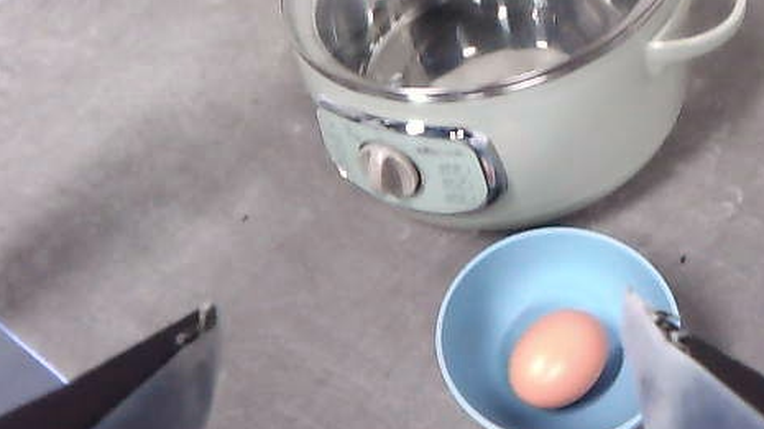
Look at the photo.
Compared with the jaws, is the smooth oval egg on the left or the right?
[A] right [B] left
Answer:
A
How far should the fingers shift up or down, in the wrist frame, to be in line with the smooth oval egg?
[A] up: 0.145 metres [B] down: 0.145 metres
Answer:
B
The blue bowl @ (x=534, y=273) closer than 0.7 metres to the fingertips?
[A] Yes [B] No
Answer:
A
